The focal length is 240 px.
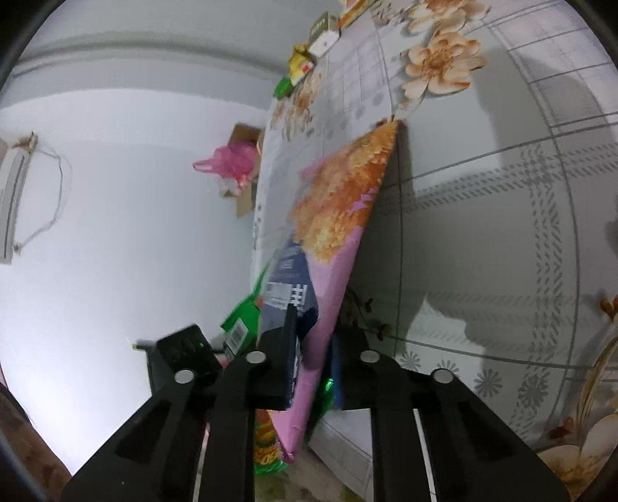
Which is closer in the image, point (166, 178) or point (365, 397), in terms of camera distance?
point (365, 397)

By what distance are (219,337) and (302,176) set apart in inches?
53.82

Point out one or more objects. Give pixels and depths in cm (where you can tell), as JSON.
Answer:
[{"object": "pink plastic bag", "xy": [232, 162], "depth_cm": 112.4}, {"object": "floral table", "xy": [483, 232], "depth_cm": 8.8}, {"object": "green bag", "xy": [240, 321]}]

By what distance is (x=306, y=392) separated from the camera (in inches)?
4.05

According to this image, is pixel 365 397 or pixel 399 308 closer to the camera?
pixel 365 397

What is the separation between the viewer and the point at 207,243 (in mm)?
1302

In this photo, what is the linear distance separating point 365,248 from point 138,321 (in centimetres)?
144.1

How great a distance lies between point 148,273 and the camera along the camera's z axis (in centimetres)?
110.1

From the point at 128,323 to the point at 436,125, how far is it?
1538mm

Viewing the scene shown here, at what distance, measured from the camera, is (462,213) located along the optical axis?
0.323 feet

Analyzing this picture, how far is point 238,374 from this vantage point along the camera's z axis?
0.229 feet

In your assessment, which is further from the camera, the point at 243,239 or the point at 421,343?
the point at 243,239

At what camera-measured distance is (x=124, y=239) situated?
101.6cm

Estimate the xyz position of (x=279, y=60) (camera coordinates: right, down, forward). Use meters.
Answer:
(-0.170, -0.901, 0.822)

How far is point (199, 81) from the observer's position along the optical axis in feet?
2.615

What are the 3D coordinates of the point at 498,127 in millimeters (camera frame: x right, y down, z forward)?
(88, -61, 76)

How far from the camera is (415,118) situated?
12.5 cm

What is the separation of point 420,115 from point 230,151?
47.37 inches
